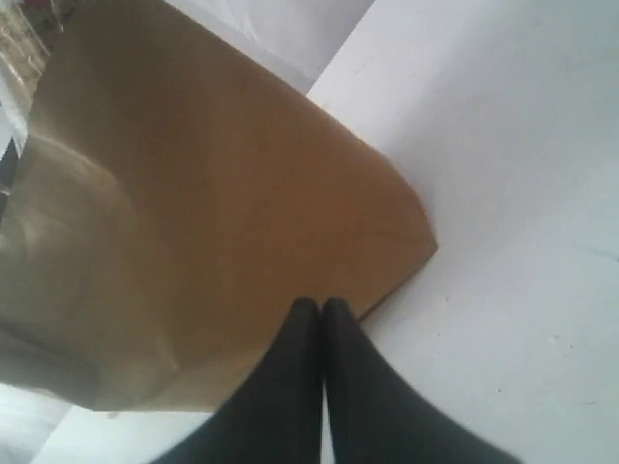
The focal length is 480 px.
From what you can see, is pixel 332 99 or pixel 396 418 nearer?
pixel 396 418

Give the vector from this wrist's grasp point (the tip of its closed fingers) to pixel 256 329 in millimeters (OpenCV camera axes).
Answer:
(-33, 43, 194)

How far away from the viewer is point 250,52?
76.1cm

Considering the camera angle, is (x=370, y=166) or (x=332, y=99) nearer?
(x=370, y=166)

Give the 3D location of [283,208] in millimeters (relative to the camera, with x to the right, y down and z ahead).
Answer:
(-15, -4, 308)

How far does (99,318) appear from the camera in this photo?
29.3 cm

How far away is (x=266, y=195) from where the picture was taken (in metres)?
0.302

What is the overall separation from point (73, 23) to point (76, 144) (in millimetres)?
59

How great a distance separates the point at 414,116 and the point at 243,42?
1.280 feet

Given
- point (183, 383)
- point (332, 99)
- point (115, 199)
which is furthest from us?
point (332, 99)

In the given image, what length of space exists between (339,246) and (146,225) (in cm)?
12.7

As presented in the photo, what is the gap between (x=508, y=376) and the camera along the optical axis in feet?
0.827

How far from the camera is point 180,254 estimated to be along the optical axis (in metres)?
0.281

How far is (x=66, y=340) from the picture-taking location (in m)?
0.301

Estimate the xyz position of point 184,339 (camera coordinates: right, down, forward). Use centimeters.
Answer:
(-7.7, 7.8, 30.1)

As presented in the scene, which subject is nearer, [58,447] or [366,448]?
[366,448]

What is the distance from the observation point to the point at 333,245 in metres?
0.326

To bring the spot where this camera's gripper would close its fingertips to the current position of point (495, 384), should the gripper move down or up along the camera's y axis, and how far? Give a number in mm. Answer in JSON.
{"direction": "down", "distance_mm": 57}

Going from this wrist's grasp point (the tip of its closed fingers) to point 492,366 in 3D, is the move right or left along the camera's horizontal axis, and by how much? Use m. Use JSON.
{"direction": "right", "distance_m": 0.101}

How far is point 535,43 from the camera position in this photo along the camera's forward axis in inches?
14.61

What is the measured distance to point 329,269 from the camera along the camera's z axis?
0.327 metres

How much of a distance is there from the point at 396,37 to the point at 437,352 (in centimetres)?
41.9

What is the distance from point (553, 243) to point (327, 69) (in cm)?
53.6

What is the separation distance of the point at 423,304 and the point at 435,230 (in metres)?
0.060

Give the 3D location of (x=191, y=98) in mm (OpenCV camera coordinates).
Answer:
(-67, -68, 277)

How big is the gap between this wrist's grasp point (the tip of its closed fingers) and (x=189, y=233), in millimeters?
175

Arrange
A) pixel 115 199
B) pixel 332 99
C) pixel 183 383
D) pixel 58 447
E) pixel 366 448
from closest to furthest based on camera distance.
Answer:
pixel 366 448
pixel 115 199
pixel 183 383
pixel 332 99
pixel 58 447
